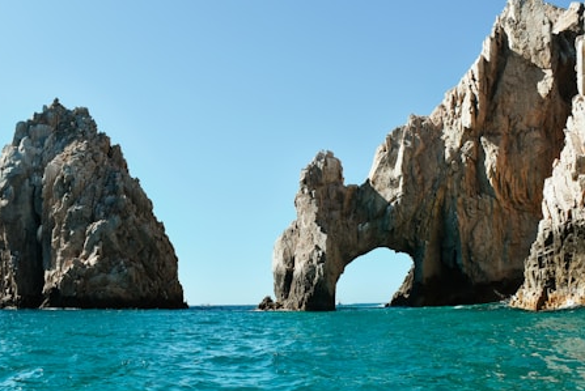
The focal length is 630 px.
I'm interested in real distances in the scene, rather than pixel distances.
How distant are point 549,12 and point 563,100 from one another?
7.72 m

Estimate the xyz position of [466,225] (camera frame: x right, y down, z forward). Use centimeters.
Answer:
(1524, 264, 5422)

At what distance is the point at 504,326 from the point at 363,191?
112 feet

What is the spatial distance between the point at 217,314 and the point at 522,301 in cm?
2777

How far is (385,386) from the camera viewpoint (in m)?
11.9

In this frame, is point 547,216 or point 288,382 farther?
point 547,216

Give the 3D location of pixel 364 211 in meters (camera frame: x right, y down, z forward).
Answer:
(6.61, 1.45, 57.15)

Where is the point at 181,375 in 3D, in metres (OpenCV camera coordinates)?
(-2.48, 4.05, 14.05)

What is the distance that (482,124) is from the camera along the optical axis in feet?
183

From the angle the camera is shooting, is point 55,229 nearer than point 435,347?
No

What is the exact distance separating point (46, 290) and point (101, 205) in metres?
10.2

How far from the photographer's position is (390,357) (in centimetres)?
1618

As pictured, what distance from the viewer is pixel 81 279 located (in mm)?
62997

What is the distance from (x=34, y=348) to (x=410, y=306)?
40530 mm

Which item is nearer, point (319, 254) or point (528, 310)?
point (528, 310)

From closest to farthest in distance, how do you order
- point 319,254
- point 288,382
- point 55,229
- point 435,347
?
point 288,382, point 435,347, point 319,254, point 55,229

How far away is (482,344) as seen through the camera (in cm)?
1803

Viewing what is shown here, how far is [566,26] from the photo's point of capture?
53.7 meters

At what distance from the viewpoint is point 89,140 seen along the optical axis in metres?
72.9

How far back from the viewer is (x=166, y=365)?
15.9 m

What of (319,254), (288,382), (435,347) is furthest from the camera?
(319,254)

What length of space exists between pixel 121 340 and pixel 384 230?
3585 cm

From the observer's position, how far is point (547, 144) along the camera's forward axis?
53.6 m
